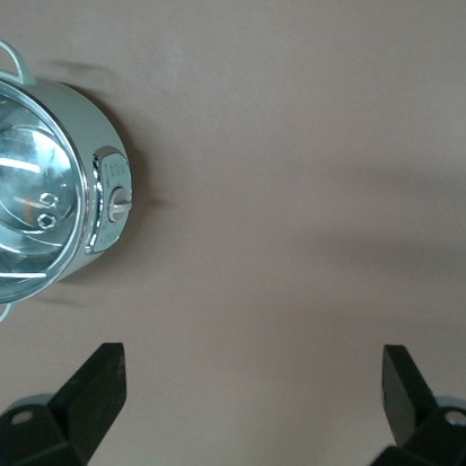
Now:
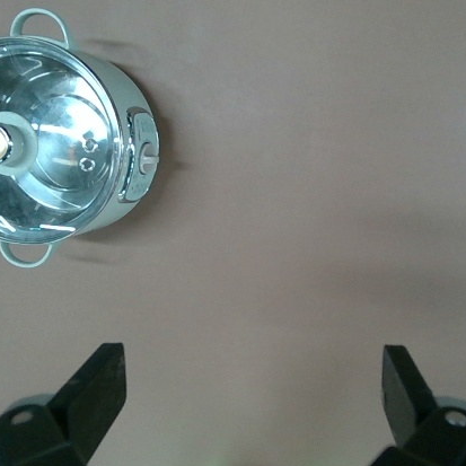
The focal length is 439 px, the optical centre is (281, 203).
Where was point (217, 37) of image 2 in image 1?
[197, 61]
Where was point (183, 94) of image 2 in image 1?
[159, 124]
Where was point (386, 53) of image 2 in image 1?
[386, 83]
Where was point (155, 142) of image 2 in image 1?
[127, 185]
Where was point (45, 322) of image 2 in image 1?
[12, 366]
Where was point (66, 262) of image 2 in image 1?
[32, 304]
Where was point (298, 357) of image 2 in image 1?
[285, 404]
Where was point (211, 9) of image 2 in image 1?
[191, 29]
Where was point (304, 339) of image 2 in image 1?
[291, 386]
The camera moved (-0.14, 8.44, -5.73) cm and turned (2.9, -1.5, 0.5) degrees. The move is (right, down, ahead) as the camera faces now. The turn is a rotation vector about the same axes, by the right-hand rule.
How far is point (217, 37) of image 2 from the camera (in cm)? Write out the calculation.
Same point in image 1: (197, 61)
Lens distortion: small
With the camera's turn undone = (197, 61) rotated by (-2.9, 1.5, -0.5) degrees = (209, 86)
Disparity in y = 86 - 37 = 49 px
Pixels from centre = 86 - 203 = -117 px
Depth = (focal length * move down - pixels from centre * move ahead) / disparity = (439 * 8.44 - (-117) * (-5.73)) / 49 = (3705.16 - 670.41) / 49 = 3034.75 / 49 = 61.9 cm
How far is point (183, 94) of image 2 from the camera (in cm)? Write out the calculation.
Same point in image 1: (159, 124)
Lens distortion: small
With the camera's turn undone = (159, 124) rotated by (-2.9, 1.5, -0.5) degrees = (172, 148)
Disparity in y = 148 - 94 = 54 px
Pixels from centre = 148 - 203 = -55 px
Depth = (focal length * move down - pixels from centre * move ahead) / disparity = (439 * 8.44 - (-55) * (-5.73)) / 54 = (3705.16 - 315.15) / 54 = 3390.01 / 54 = 62.8 cm
